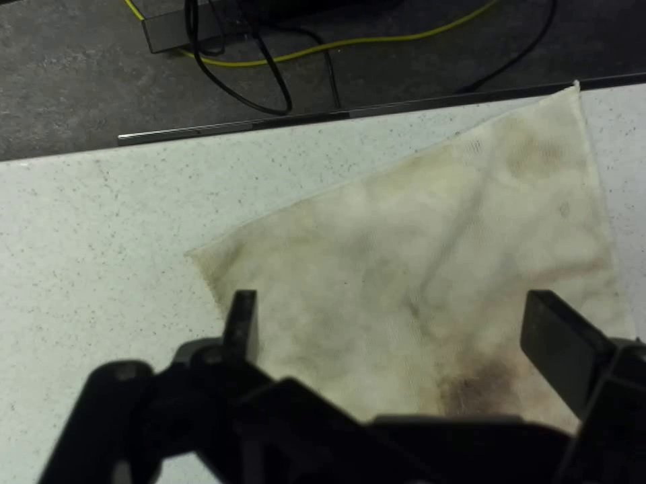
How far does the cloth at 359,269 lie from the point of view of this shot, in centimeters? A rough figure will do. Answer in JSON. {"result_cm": 36}
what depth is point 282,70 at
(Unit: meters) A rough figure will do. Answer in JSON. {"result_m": 1.17}
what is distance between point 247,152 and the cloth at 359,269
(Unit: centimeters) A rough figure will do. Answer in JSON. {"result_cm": 12}
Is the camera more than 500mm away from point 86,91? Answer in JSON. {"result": true}
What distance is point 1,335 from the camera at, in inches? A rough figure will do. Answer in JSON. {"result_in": 14}
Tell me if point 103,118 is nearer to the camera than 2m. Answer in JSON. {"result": true}
